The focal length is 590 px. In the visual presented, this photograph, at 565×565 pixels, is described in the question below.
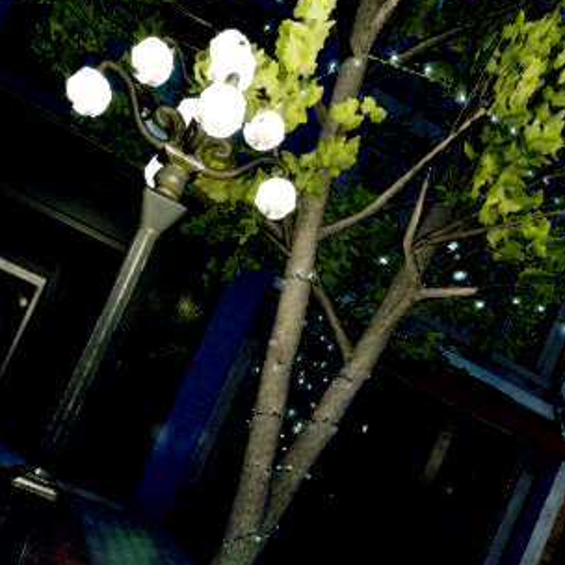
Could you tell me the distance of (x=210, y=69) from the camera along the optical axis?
325 centimetres

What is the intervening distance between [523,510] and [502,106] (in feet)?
24.8

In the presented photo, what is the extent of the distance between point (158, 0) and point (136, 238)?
191 cm

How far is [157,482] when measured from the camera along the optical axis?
6.88 metres

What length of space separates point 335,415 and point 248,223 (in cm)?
162

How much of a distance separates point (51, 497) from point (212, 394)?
4.28 meters

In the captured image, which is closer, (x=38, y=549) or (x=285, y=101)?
(x=285, y=101)

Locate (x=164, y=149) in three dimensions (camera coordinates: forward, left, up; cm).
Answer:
(343, 69, 74)

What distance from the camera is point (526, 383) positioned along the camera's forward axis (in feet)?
32.4

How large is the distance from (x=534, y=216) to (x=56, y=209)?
201 inches

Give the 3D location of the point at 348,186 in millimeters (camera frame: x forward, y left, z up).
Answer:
(6389, -600, 923)

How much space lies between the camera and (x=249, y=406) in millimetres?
7840

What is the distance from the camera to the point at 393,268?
5.80 meters

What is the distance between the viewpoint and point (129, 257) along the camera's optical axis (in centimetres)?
336

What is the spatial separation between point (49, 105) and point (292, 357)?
4.69m

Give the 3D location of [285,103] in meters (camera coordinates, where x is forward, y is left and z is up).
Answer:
(3.73, 0.02, 1.03)

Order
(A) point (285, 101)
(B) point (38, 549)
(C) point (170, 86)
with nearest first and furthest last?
(A) point (285, 101), (B) point (38, 549), (C) point (170, 86)

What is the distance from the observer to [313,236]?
174 inches

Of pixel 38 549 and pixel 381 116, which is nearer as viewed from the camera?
pixel 381 116

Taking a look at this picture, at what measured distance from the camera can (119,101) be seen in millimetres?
4479

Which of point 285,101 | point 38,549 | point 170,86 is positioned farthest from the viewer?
point 170,86

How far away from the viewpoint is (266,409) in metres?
4.28
